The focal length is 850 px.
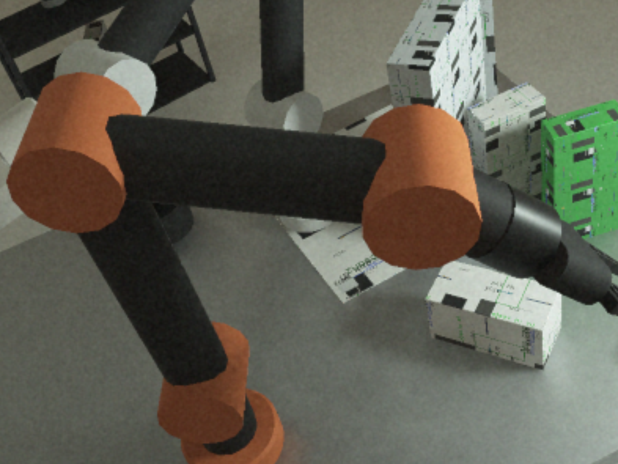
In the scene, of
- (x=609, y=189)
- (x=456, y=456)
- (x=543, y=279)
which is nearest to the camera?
(x=543, y=279)

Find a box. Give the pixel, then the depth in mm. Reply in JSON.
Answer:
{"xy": [494, 313], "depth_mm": 968}

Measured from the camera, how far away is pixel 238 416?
0.87 metres

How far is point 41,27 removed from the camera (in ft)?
8.60

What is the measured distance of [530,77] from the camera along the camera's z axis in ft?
8.53

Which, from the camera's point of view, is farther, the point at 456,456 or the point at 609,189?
the point at 609,189

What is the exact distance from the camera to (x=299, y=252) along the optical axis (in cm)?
120.8

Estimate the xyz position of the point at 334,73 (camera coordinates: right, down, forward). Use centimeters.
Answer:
(8.4, -53.1, 283.2)

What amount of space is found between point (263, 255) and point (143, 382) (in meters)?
0.25

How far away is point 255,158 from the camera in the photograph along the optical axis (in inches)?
25.47

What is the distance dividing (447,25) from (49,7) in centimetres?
201.6

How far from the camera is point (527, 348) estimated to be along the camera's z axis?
3.197 feet

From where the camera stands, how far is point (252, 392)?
1010 millimetres

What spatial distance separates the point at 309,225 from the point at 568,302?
0.37 meters

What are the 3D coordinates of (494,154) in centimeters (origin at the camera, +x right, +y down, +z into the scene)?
(24.0, -9.9, 109.5)

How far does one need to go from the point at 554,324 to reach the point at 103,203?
56.8cm

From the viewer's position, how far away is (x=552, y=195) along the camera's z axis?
41.62 inches

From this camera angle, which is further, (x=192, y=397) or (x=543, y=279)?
(x=192, y=397)
